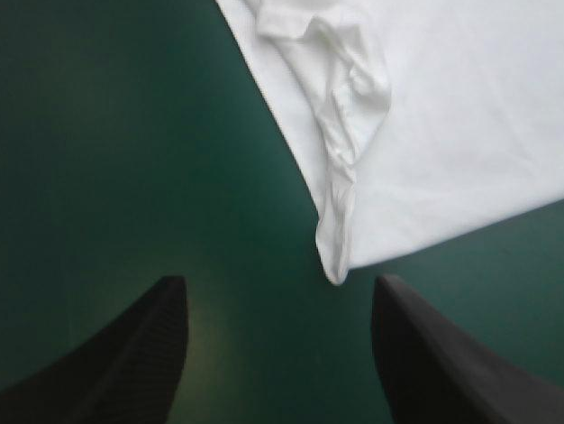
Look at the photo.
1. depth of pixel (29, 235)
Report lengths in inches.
Around 13.6 in.
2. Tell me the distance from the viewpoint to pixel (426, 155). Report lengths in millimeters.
311 mm, roughly.
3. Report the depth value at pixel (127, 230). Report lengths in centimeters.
It's about 33.6 cm away.
